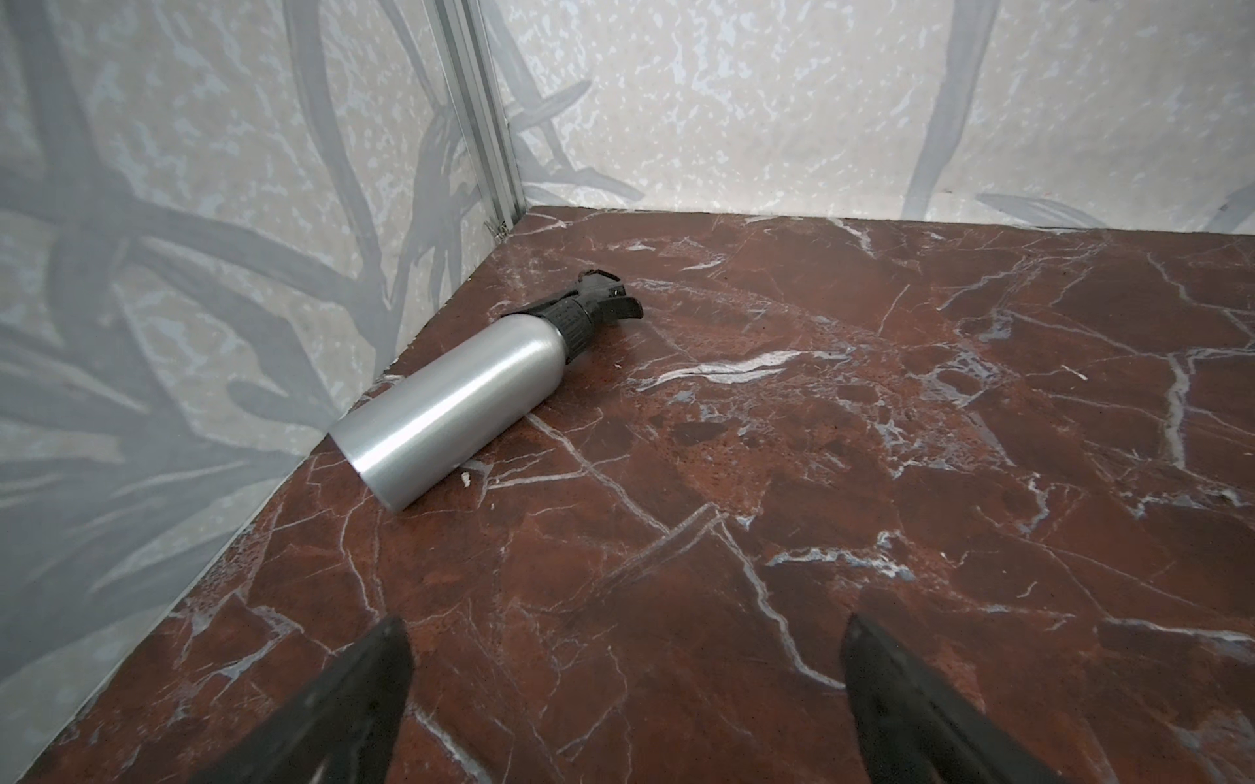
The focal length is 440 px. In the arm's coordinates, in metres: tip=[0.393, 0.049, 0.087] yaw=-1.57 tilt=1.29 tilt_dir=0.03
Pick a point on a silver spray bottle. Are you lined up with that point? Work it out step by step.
Silver spray bottle: pixel (402, 439)
Where the gripper would land, going straight down: (645, 736)
Gap right in the image ≈ -0.102 m
Gap up in the image ≈ 0.097 m
Image right, in the arm's axes = (cos(yaw), sin(yaw)) = (cos(-1.57), sin(-1.57)) = (0.001, -1.000)
Image up, in the arm's axes = (-sin(yaw), cos(yaw)) = (1.000, 0.001)
Move = gap right * image right + gap up * image up = -0.102 * (0.001, -1.000) + 0.097 * (1.000, 0.001) = (0.097, 0.102) m
Goal = tip + move = (0.393, 0.049) + (0.097, 0.102) = (0.490, 0.151) m
Distance to move = sqrt(0.097^2 + 0.102^2) = 0.141 m
Lined up (within 0.02 m)? 0.141 >= 0.02, so no
